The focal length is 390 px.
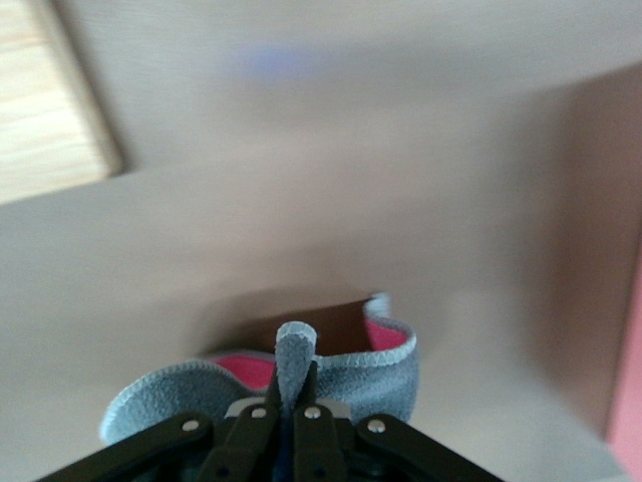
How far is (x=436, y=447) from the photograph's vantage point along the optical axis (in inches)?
3.96

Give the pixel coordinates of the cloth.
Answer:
(386, 367)

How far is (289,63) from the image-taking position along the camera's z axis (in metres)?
0.169

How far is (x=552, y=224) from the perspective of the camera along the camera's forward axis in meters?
0.218

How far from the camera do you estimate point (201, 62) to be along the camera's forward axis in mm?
164

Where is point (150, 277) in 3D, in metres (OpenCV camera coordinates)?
(-0.091, 0.019, 0.204)

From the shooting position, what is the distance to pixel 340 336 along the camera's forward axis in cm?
23.5

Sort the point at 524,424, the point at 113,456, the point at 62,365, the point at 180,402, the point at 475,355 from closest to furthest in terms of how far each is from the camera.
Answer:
the point at 113,456
the point at 180,402
the point at 62,365
the point at 475,355
the point at 524,424

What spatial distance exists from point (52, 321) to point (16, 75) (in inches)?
4.97

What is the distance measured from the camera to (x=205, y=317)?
21.8 centimetres

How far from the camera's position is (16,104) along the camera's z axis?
15.2cm

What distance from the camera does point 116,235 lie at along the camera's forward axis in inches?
7.57

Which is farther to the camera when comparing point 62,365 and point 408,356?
point 62,365

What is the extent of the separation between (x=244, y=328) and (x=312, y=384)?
0.094 metres

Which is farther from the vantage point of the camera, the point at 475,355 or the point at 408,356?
the point at 475,355

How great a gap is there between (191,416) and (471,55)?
18.4 centimetres

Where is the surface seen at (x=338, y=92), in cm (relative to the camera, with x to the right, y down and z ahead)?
(0.7, -6.8, 17.6)
